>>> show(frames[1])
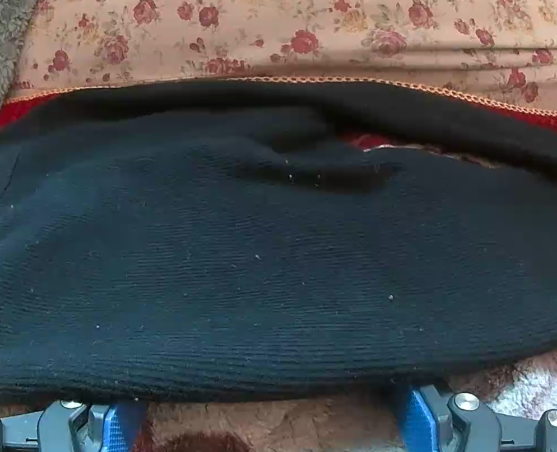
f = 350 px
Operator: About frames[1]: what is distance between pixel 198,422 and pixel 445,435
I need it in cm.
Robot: Around 7.1cm
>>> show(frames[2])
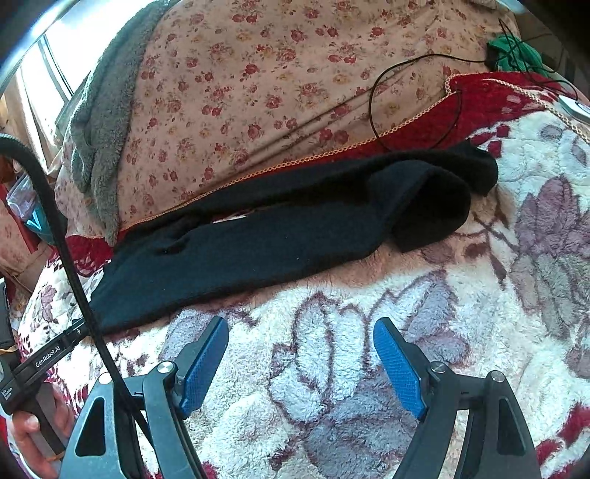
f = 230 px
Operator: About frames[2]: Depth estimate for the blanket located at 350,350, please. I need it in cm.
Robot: Around 13.4cm
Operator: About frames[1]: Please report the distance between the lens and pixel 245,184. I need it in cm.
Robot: Around 15.2cm
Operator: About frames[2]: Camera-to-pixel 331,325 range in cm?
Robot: Around 15.2cm
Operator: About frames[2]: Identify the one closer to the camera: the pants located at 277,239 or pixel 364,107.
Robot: The pants located at 277,239
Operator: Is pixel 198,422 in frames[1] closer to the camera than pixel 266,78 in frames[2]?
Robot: Yes
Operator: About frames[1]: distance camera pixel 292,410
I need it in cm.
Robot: Around 9.3cm
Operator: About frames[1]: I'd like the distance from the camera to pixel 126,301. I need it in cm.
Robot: Around 10.2cm
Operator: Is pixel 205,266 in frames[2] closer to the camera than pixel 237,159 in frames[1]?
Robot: No
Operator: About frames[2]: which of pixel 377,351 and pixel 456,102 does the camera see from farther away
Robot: Pixel 456,102
